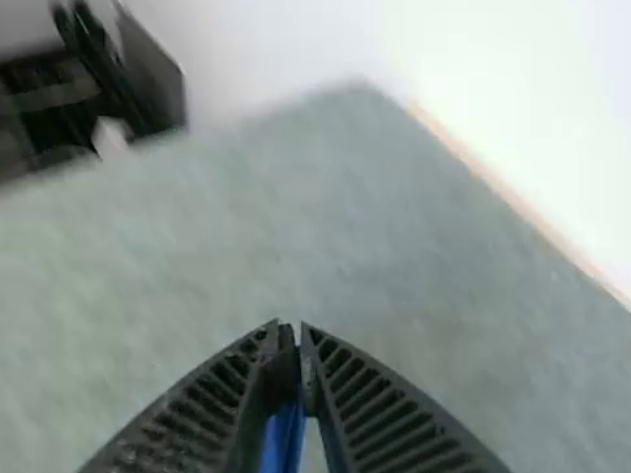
Need to know if pixel (274, 18) is further from the camera than pixel (331, 163). True or false? True
Camera distance of pixel (84, 375)? A rough figure will do. Reply in plain English. The camera is separated from pixel (84, 375) by 0.35 m.
So how far away from us is pixel (155, 190) in this picture? A rough figure will do. Reply in plain English. Along the camera's viewing axis, pixel (155, 190) is 0.42 m out.
depth of pixel (497, 275)
A rough figure will do. Reply in plain English. The camera depth at pixel (497, 275) is 0.38 m.
